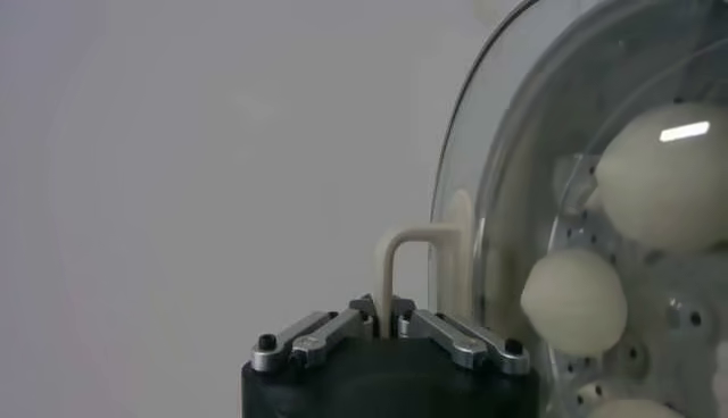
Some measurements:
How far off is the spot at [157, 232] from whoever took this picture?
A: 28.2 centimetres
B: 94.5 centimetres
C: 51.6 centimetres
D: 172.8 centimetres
C: 51.6 centimetres

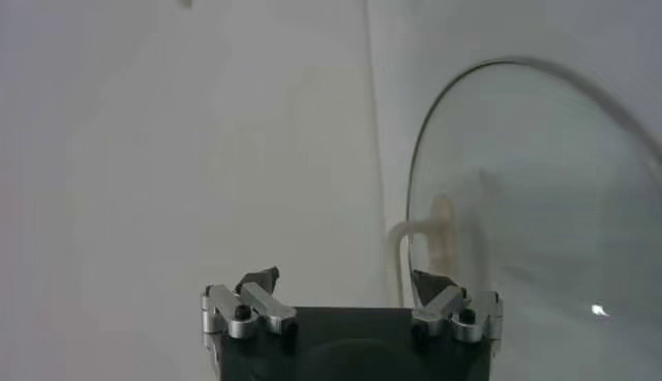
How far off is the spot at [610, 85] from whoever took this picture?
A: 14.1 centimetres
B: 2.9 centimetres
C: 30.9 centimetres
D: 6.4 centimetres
A: 14.1 centimetres

